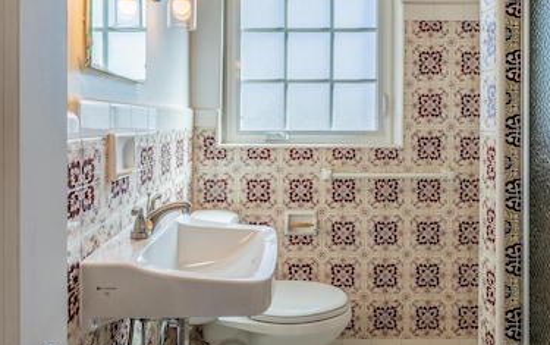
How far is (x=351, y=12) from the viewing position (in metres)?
2.39

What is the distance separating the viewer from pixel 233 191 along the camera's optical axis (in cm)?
228

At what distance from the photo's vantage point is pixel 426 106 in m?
2.31

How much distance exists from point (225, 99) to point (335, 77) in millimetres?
563

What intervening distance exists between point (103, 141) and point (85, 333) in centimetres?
43

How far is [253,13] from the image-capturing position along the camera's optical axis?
238 cm

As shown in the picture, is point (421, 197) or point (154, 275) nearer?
point (154, 275)

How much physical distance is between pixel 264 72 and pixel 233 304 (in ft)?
5.21

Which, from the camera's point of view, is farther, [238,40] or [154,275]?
[238,40]

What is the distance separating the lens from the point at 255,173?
2.28 meters

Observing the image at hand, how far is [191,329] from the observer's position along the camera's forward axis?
2.13m

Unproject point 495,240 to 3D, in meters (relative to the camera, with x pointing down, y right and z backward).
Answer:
(0.21, 0.68, -1.53)

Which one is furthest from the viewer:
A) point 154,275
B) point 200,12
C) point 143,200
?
point 200,12

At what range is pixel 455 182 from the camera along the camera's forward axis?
2.33 m

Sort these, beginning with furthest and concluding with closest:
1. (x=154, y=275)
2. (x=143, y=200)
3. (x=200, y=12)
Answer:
1. (x=200, y=12)
2. (x=143, y=200)
3. (x=154, y=275)

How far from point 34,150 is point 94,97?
2.04 ft

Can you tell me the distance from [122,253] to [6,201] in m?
0.65

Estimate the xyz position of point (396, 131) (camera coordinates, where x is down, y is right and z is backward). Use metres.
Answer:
(-0.20, 0.59, -2.37)

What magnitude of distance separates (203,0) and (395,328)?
5.97 ft

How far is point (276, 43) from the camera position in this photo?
2.38 m

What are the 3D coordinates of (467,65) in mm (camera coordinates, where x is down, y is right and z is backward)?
(-508, 904, -2298)

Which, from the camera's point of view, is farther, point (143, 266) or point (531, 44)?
point (531, 44)

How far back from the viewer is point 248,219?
2277mm
